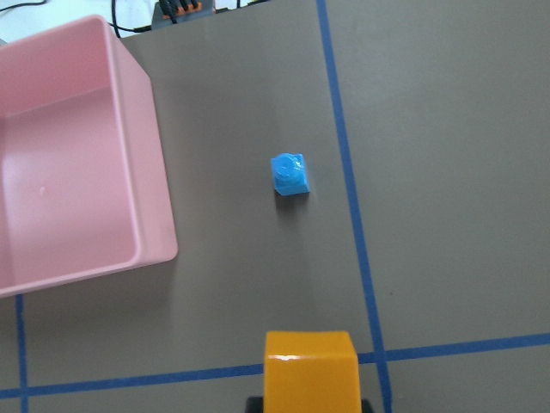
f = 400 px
- please estimate depth for pixel [506, 174]
A: 205mm
B: 108mm
C: 57mm
D: 387mm
- D
- Can you tell how much farther the camera is from pixel [24, 399] than from pixel [429, 401]?
A: 145mm
B: 69mm
C: 304mm
D: 640mm
- B
- Tell me how far into the scene pixel [391, 329] sits, measured from the camera.
A: 383mm
B: 735mm
- A
